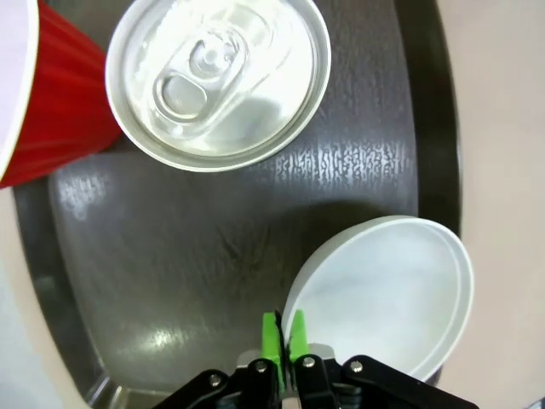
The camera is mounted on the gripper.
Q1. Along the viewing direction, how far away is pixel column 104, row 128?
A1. Approximately 5.6 inches

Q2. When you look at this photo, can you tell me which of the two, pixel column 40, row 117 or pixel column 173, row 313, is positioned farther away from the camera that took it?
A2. Pixel column 173, row 313

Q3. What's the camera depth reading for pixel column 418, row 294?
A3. Approximately 5.9 inches

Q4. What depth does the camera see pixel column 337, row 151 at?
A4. Approximately 6.9 inches

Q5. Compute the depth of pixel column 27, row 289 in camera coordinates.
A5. Approximately 7.8 inches

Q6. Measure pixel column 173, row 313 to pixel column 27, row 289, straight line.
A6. Approximately 5.5 inches

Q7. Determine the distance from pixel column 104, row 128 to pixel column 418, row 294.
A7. Approximately 7.5 inches

